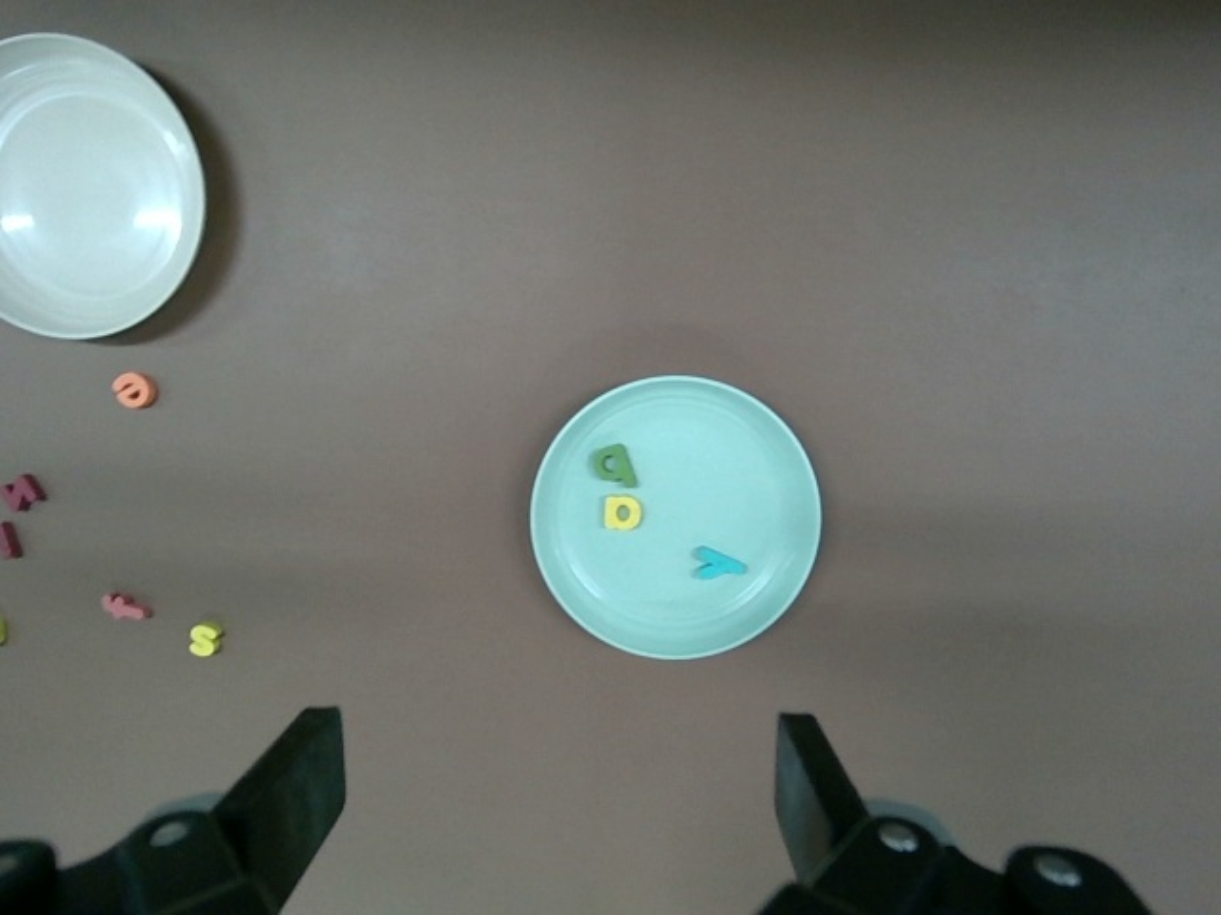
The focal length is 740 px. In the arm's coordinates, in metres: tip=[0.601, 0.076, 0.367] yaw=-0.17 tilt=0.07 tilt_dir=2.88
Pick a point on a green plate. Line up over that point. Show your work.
Green plate: at (745, 447)
Going straight down, the gripper lands at: (629, 488)
Error right in the picture ≈ 0.080 m
Error up in the picture ≈ 0.029 m
Picture right, in the arm's axes = (cos(yaw), sin(yaw)) = (cos(-0.17), sin(-0.17)) = (0.986, -0.169)
Picture up, in the arm's axes = (-sin(yaw), cos(yaw)) = (0.169, 0.986)
Move = error right × picture right + error up × picture up = 0.080 × (0.986, -0.169) + 0.029 × (0.169, 0.986) = (0.084, 0.015) m
Target = tip + move = (0.601, 0.076) + (0.084, 0.015) = (0.685, 0.091) m
Length of the move = √(0.084² + 0.015²) = 0.085 m
Lined up before moving (within 0.02 m)? 0.085 ≥ 0.02, so no
